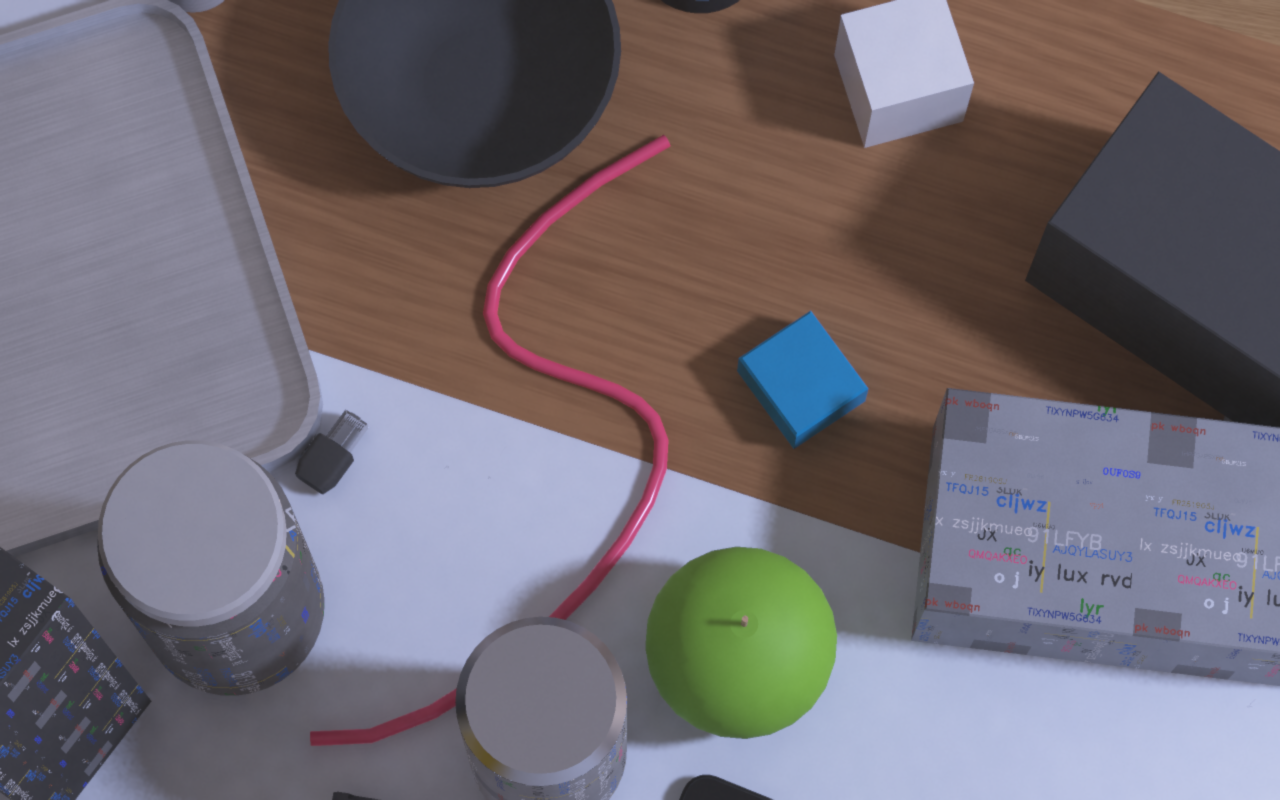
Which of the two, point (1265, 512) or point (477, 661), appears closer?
point (477, 661)

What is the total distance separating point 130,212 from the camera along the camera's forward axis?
1.386 metres

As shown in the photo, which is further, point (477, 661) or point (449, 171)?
point (449, 171)

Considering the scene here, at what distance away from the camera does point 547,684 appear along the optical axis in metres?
1.209

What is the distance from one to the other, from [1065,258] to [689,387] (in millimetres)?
172

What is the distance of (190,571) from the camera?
1.196 metres

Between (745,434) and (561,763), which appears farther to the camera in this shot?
(745,434)

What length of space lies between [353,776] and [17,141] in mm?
323

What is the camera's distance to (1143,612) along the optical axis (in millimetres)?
1278

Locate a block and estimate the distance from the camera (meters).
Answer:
[802, 379], 1.347 meters

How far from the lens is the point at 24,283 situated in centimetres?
137.7

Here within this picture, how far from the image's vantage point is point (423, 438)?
136.2 cm

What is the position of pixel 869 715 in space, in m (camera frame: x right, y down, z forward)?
(0.097, 0.133, 1.330)

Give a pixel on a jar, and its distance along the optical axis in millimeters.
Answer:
(211, 567), 1197 millimeters

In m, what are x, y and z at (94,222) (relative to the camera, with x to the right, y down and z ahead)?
(-0.240, -0.078, 1.385)

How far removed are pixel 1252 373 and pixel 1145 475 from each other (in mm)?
63

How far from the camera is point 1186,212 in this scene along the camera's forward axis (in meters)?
1.308

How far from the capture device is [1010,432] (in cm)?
129.8

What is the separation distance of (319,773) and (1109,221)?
403mm
